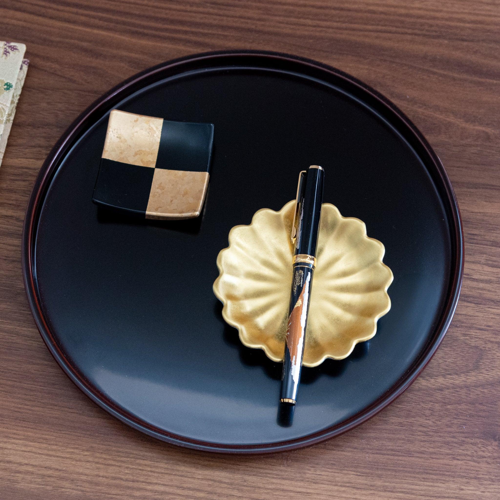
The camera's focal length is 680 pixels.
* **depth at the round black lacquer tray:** 15.1 inches
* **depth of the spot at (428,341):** 14.4 inches
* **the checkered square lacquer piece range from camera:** 15.7 inches
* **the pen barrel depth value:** 13.6 inches
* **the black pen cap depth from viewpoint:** 14.3 inches
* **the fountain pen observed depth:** 14.0 inches
